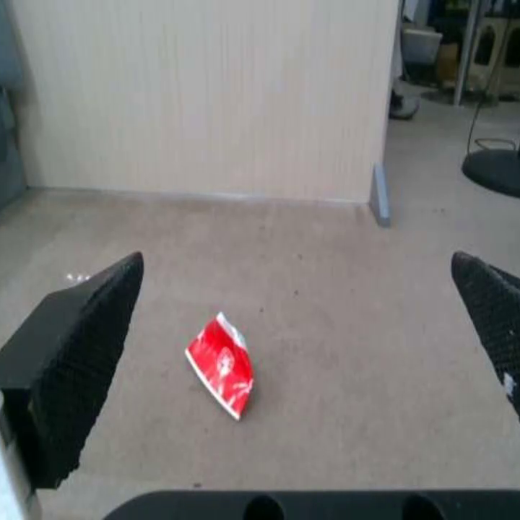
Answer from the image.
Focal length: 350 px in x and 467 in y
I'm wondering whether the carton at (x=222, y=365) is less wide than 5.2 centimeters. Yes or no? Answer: No
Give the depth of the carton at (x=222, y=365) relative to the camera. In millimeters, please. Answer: Along the camera's viewing axis, the carton at (x=222, y=365) is 601 millimeters out.
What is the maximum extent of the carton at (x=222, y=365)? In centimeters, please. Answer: At its longest, the carton at (x=222, y=365) measures roughly 12.9 centimeters.
